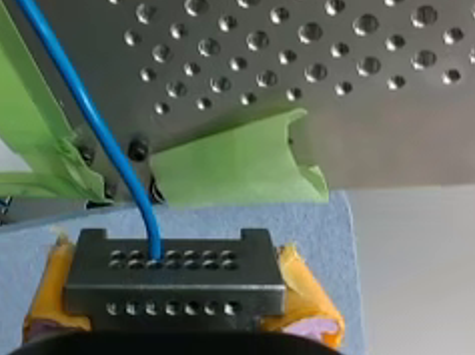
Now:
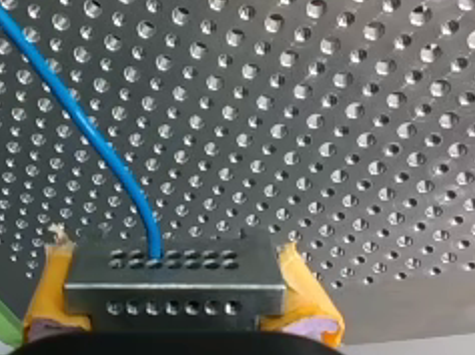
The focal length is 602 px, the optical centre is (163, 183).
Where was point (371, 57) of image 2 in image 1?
out of view
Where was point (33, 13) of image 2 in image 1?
out of view
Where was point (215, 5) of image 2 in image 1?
out of view
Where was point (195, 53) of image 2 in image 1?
out of view
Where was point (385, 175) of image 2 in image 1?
out of view
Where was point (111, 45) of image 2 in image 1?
out of view
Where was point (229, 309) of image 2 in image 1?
moved
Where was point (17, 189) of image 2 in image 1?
out of view
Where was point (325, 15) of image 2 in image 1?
out of view
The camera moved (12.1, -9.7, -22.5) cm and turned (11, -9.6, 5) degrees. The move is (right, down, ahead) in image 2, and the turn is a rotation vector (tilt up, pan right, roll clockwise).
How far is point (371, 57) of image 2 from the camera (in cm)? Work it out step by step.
Same point in image 1: out of view, so can't triangulate
Depth ≈ 28.6 cm
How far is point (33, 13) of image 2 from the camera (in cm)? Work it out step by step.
Same point in image 1: out of view, so can't triangulate
Depth ≈ 31.2 cm
